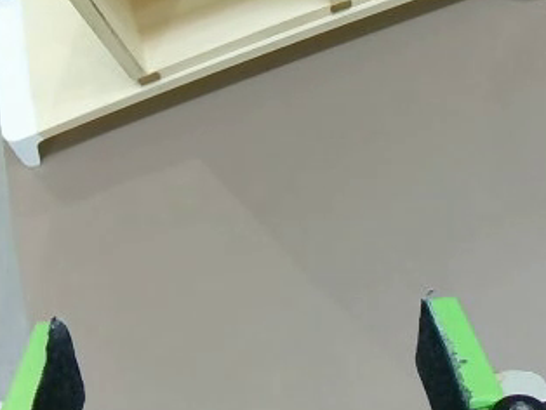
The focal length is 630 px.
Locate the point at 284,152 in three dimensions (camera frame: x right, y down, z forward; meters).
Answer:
(0.011, -0.050, 0.593)

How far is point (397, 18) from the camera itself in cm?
61.2

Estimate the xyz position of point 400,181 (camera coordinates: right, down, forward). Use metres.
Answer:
(0.116, -0.020, 0.565)

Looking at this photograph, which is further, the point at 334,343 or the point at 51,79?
the point at 51,79

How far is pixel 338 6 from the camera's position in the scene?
1.833 ft

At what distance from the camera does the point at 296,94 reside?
0.61 meters

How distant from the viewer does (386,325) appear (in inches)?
20.84

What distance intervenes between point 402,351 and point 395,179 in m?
0.15

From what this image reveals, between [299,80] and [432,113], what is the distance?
0.13 meters

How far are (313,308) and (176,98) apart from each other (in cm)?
25.4

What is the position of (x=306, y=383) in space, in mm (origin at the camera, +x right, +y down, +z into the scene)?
(29, 153, 528)

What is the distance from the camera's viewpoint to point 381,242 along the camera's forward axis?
551 millimetres

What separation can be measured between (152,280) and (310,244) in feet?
0.49

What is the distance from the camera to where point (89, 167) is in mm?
627

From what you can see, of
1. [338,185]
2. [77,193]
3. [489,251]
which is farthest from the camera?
[77,193]

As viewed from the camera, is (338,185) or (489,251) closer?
(489,251)

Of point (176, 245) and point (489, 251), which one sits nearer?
point (489, 251)

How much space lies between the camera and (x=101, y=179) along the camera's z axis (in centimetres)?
62.1

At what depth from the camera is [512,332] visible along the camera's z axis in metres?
0.51

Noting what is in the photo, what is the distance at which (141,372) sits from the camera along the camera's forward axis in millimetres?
556

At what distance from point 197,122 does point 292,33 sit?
13.1 cm

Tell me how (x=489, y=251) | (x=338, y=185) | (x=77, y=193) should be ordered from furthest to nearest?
(x=77, y=193)
(x=338, y=185)
(x=489, y=251)

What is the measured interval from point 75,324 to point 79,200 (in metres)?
0.12
